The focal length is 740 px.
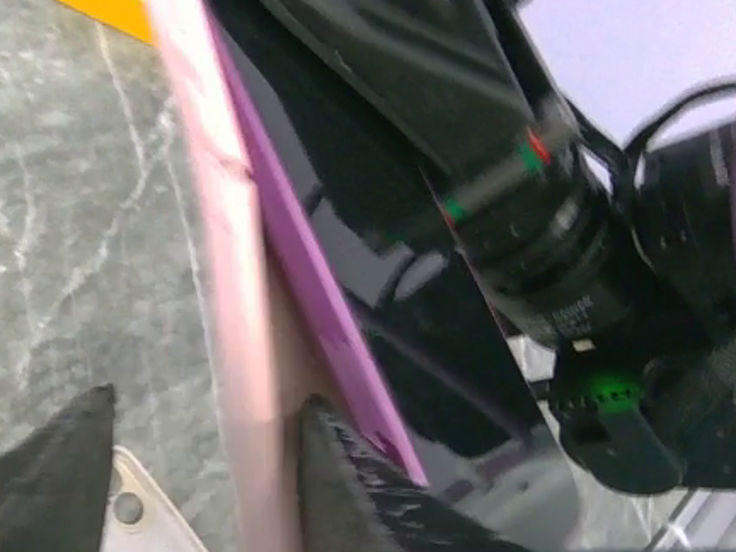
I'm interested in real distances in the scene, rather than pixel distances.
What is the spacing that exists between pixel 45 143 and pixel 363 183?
0.32 metres

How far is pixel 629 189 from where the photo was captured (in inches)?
10.38

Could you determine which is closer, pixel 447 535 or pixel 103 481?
pixel 447 535

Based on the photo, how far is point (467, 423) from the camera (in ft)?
0.53

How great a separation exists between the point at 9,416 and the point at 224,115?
274mm

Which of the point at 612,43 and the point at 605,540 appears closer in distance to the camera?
the point at 605,540

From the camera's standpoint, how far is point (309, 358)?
0.12 m

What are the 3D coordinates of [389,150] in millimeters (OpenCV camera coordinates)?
(4, -30, 182)

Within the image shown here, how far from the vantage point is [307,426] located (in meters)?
0.12

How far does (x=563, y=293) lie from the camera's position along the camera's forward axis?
0.869 ft

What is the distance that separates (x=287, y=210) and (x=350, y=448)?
3.9 cm

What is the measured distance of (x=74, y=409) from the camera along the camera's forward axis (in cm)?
12.0

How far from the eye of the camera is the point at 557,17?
0.72 metres

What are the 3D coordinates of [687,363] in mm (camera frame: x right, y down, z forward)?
(109, 31, 276)

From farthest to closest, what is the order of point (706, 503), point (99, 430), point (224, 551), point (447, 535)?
point (706, 503), point (224, 551), point (99, 430), point (447, 535)

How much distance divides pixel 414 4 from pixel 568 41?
0.56 metres

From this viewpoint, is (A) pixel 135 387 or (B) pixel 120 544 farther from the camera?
(A) pixel 135 387

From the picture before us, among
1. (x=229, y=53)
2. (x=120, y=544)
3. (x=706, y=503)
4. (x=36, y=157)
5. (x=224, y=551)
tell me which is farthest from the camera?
(x=706, y=503)

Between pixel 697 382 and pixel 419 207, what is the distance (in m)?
0.14

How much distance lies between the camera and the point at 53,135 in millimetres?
420

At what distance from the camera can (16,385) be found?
0.34m

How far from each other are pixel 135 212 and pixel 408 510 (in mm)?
381

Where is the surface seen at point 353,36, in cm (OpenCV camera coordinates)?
(-0.4, -5.1, 16.3)
